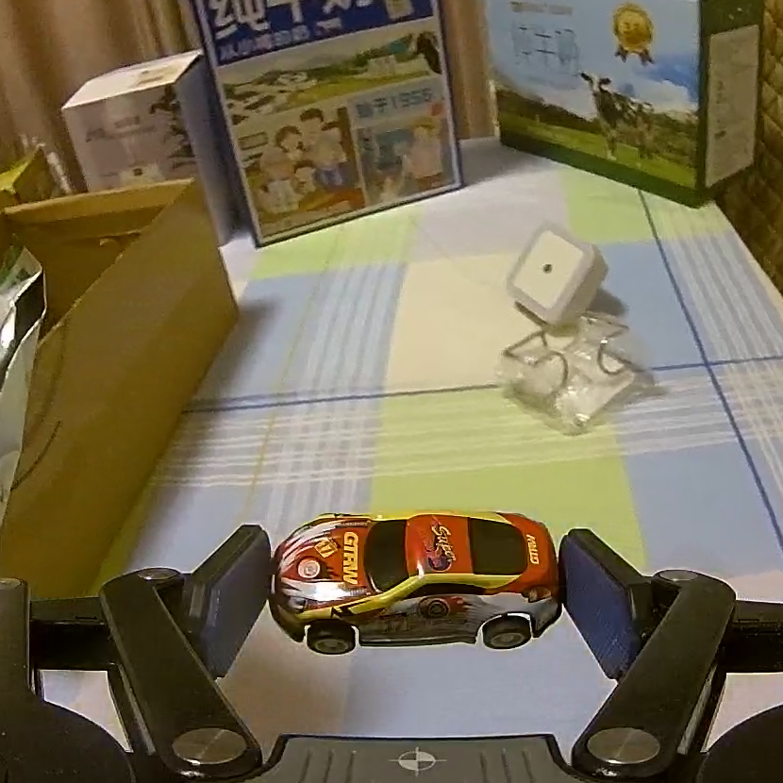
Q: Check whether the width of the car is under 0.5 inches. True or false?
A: False.
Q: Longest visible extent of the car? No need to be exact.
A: 2 inches.
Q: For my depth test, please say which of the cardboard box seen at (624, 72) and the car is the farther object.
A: The cardboard box.
